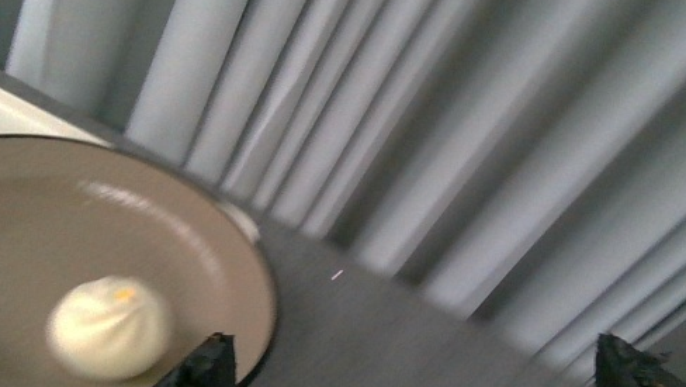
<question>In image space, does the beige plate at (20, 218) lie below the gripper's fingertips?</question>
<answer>No.</answer>
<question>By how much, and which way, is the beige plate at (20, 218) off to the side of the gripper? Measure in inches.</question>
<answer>Roughly 8.8 inches to the left.</answer>
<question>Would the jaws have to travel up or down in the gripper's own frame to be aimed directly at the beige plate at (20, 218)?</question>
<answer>Shift down.</answer>
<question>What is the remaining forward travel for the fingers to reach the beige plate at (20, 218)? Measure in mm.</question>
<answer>About 228 millimeters, forward only.</answer>
